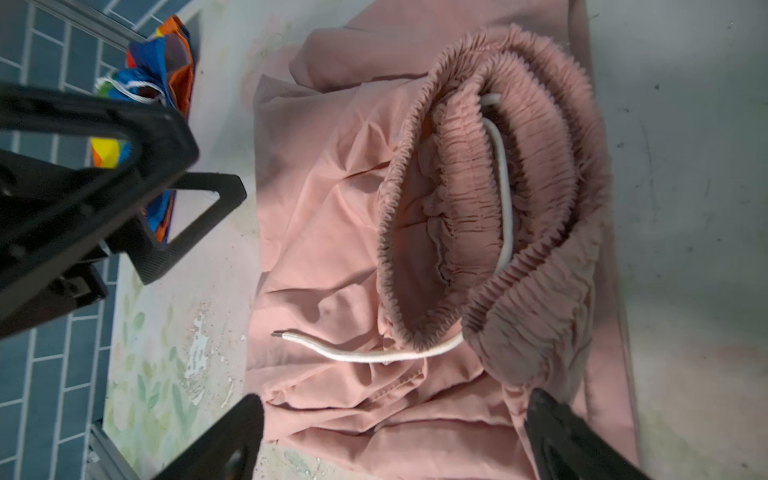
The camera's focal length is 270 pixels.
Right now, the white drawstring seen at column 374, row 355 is 4.8 cm from the gripper tips.
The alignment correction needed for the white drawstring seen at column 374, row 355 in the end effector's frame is 0.7 cm left and 2.3 cm down.
